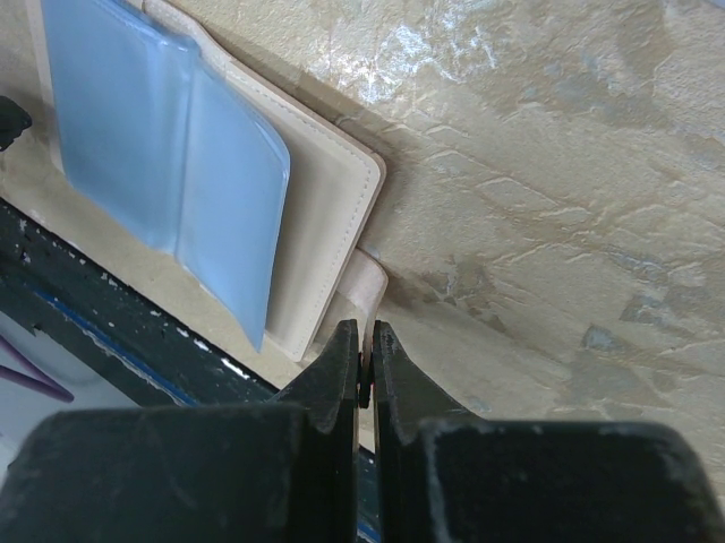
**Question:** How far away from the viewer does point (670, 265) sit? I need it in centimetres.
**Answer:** 11.0 cm.

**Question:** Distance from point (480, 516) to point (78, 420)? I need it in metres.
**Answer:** 0.030 m.

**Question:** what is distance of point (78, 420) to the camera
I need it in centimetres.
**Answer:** 3.3 cm.

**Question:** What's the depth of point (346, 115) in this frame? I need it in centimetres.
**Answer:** 13.2 cm.

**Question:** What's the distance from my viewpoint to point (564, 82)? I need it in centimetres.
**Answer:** 10.1 cm.

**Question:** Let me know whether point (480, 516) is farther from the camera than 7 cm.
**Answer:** No.

